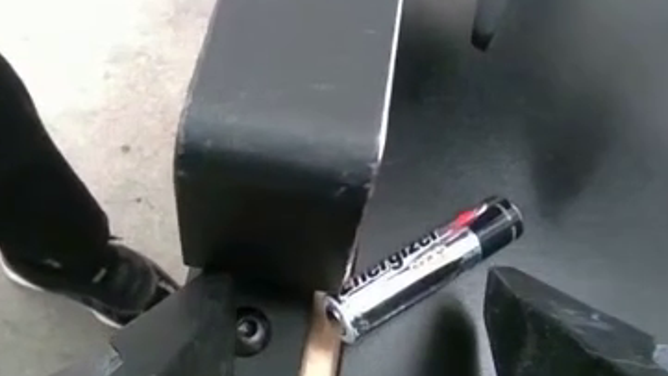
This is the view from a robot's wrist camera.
In camera coordinates, the spot at pixel (x=34, y=352) has a depth of 80.2 cm.
The photo places the spot at pixel (x=543, y=89) at a depth of 16.0 cm.
By my estimate, the spot at pixel (x=626, y=356) is 7.2 cm from the camera.
